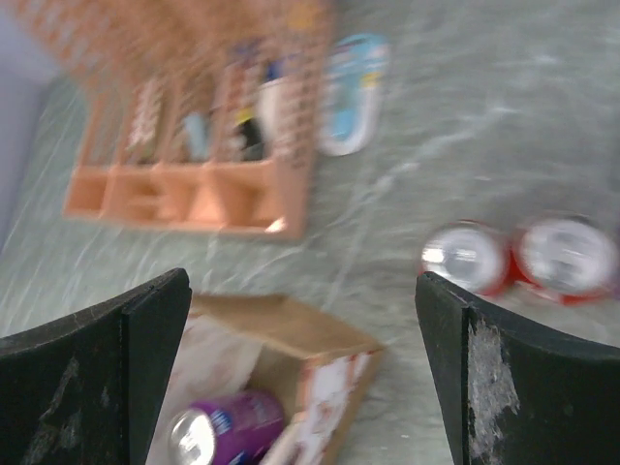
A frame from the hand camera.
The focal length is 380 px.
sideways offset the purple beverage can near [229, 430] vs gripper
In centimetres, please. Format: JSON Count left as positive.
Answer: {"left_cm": 7.4}
